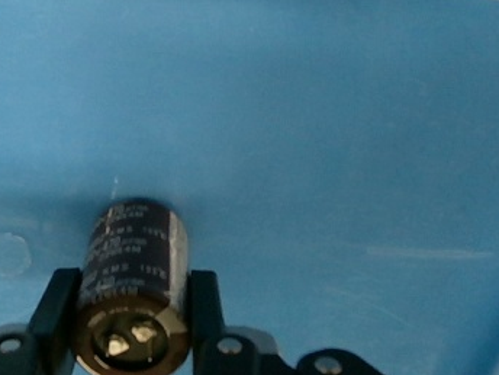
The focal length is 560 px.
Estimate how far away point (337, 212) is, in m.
0.171
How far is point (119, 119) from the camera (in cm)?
15.9
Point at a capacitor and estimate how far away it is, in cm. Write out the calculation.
Pixel: (129, 326)
Endpoints: (80, 292), (186, 292)
Span in pixels = 186 - 80 = 106 px
True span ~ 2.6 cm
Depth = focal length * true span / span in pixels = 560 * 2.6 / 106 = 13.7 cm
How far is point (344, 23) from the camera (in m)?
0.149
